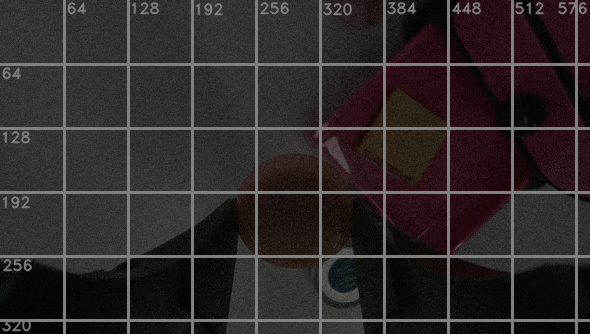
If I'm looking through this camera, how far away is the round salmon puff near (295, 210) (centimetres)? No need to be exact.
13 cm

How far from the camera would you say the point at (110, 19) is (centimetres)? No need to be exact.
24 cm

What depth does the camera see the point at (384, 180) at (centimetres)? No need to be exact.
29 cm

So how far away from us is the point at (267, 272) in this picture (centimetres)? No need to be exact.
28 cm

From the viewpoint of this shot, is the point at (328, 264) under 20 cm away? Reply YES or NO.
NO

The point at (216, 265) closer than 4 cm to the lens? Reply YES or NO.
NO

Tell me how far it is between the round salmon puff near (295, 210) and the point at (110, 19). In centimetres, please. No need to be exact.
23 cm

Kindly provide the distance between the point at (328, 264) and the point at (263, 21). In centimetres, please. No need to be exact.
22 cm

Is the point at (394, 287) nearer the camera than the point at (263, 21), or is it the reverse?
the point at (394, 287)

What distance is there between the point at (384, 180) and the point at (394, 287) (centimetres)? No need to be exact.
22 cm

